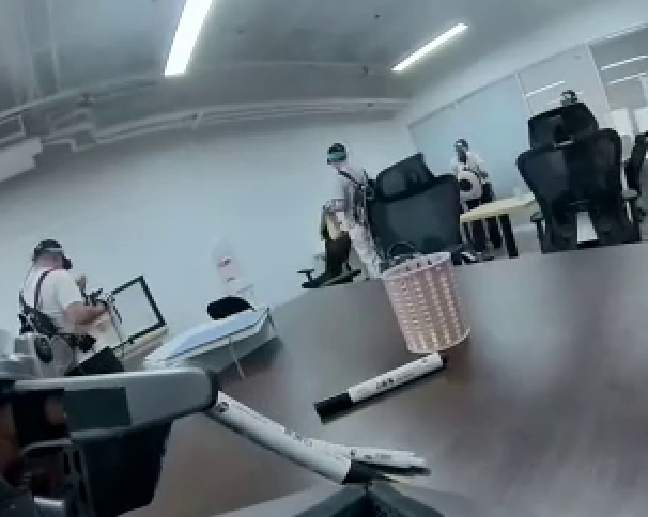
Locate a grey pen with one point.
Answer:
(313, 453)

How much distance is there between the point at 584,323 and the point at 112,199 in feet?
14.720

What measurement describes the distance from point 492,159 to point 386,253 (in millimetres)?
4168

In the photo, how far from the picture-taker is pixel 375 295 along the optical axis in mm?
753

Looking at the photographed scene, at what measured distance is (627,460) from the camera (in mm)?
109

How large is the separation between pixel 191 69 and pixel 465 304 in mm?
4218

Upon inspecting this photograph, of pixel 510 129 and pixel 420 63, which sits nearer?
pixel 510 129

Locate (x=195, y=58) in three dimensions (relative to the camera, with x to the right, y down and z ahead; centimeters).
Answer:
(-166.3, -257.6, 391.0)

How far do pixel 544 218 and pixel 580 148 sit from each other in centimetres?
44.9

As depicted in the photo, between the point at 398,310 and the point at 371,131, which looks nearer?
the point at 398,310

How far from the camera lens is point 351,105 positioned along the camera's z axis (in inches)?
202.07

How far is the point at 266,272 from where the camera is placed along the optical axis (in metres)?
4.293

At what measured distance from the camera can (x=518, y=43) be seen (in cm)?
394.0

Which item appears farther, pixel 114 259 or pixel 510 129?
pixel 510 129

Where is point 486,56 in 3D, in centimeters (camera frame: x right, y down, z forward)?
(235.6, -323.9, 438.3)

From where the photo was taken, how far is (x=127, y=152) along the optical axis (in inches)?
151.52

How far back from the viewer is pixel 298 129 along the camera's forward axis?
4.954 meters

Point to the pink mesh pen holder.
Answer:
(426, 300)

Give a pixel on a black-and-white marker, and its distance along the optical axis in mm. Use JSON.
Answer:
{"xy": [379, 383], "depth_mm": 305}

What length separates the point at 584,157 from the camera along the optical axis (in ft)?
4.078
